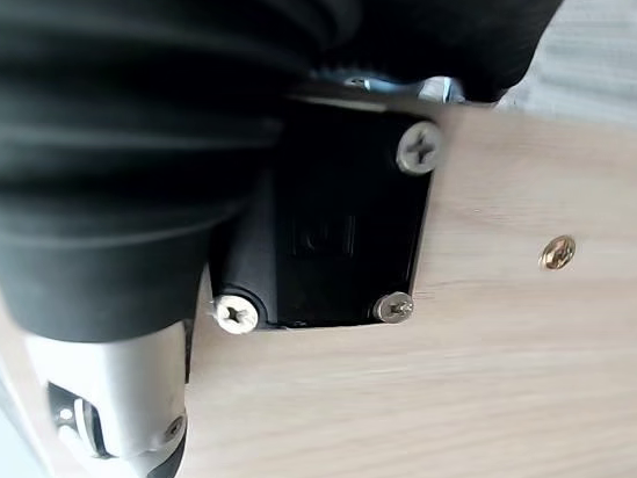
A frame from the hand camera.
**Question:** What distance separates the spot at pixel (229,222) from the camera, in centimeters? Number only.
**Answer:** 7.6

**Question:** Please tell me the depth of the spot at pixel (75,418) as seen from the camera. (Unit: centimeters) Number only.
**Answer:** 7.1

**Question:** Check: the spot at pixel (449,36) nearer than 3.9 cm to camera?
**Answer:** no

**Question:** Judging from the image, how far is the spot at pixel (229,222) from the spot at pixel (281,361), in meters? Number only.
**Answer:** 0.047

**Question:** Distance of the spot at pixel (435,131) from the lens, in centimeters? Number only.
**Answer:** 8.1

